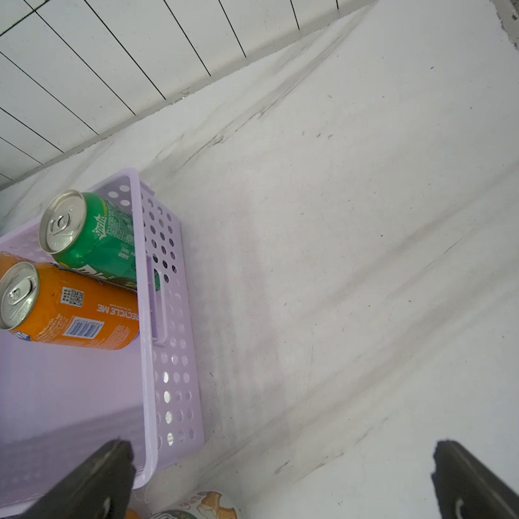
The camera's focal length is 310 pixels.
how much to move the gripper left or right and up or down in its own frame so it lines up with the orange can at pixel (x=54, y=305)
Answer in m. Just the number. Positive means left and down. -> (+0.191, +0.046)
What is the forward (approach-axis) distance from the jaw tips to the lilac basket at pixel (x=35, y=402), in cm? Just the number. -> 20.9
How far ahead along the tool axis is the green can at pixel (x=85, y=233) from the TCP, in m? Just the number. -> 0.181
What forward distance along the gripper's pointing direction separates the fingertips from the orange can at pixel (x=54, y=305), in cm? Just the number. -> 15.8
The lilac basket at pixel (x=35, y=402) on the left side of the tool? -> Yes
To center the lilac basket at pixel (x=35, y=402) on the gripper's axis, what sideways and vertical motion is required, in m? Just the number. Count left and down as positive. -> (+0.299, +0.203)
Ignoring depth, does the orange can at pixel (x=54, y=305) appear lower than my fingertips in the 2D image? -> No
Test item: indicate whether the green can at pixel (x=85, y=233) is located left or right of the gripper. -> left
